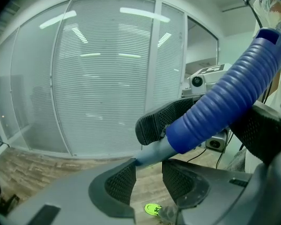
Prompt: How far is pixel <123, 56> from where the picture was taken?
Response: 82.0 cm.

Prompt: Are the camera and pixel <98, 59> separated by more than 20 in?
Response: Yes.

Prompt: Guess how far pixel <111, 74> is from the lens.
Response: 86.0 cm.

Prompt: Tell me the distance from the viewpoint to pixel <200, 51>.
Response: 189.5 cm.

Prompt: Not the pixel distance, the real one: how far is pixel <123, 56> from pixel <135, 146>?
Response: 128.1 cm.

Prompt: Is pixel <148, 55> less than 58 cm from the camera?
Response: No.

